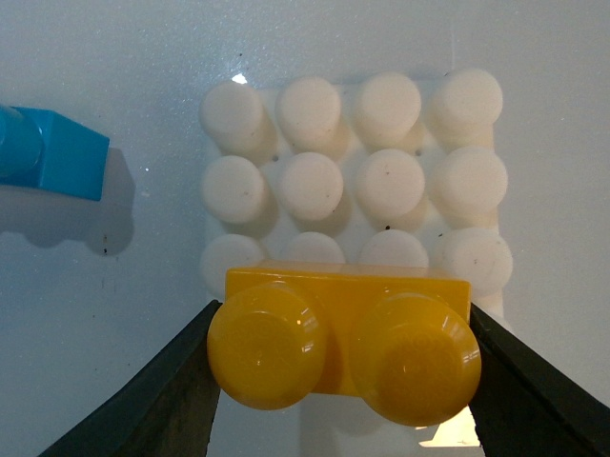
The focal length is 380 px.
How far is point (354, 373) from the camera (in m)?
0.08
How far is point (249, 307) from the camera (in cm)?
7.8
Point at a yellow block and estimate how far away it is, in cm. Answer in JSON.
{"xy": [382, 335], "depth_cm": 7.4}
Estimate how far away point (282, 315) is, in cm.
7.6
